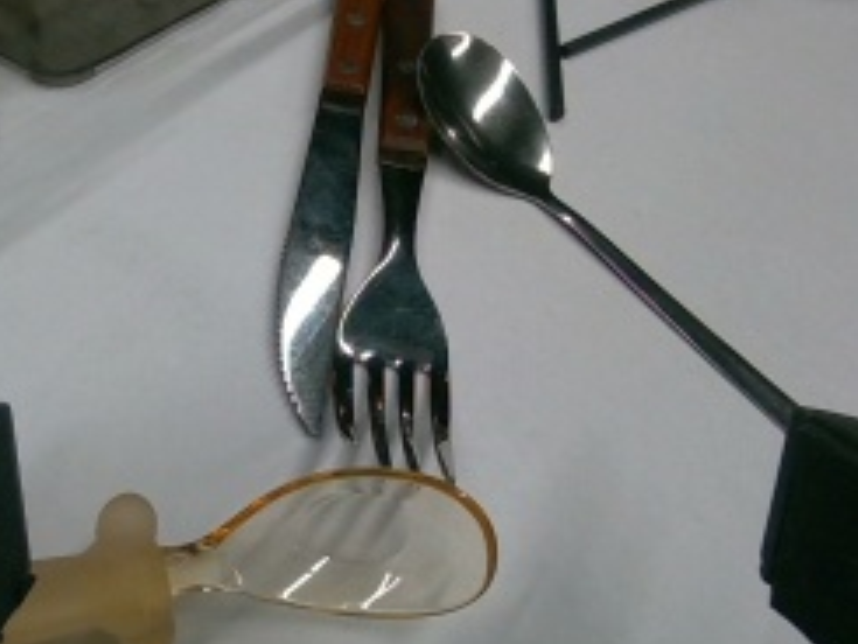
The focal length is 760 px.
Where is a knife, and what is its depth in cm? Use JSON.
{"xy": [316, 239], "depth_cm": 17.8}
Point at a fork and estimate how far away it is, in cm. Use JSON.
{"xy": [390, 330], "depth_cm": 16.4}
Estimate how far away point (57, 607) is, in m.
0.111
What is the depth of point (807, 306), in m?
0.187
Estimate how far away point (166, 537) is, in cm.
13.4
